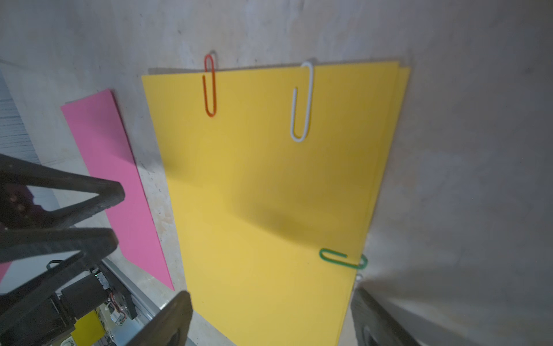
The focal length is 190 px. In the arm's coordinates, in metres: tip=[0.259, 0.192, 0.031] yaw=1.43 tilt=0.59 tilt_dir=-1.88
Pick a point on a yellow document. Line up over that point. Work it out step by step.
Yellow document: pixel (269, 195)
Going straight down, the gripper lands at: (292, 270)
Error right in the image ≈ -0.015 m
Error up in the image ≈ 0.039 m
Image right, in the arm's axes = (cos(yaw), sin(yaw)) = (cos(1.43), sin(1.43)) = (0.140, 0.990)
Image up, in the arm's axes = (-sin(yaw), cos(yaw)) = (-0.990, 0.140)
Move = error right × image right + error up × image up = -0.015 × (0.140, 0.990) + 0.039 × (-0.990, 0.140) = (-0.041, -0.009) m
Goal = tip + move = (0.259, 0.192) + (-0.041, -0.009) = (0.218, 0.183) m
Distance to move = √((-0.041)² + (-0.009)²) = 0.042 m
Lined up to begin with (within 0.02 m)? 0.042 ≥ 0.02, so no
